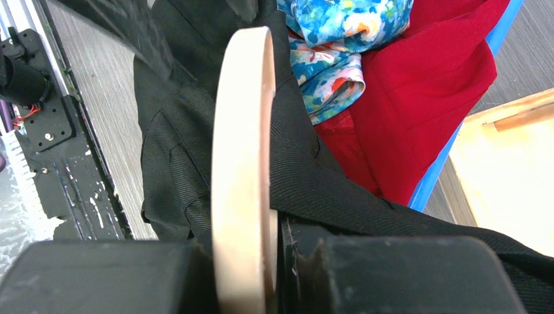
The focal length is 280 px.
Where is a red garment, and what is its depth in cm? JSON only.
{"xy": [430, 74], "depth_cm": 25.3}
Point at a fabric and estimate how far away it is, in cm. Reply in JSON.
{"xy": [341, 27], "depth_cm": 25.3}
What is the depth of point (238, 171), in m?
0.07
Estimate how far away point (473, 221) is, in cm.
37.3
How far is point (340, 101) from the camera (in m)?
0.29
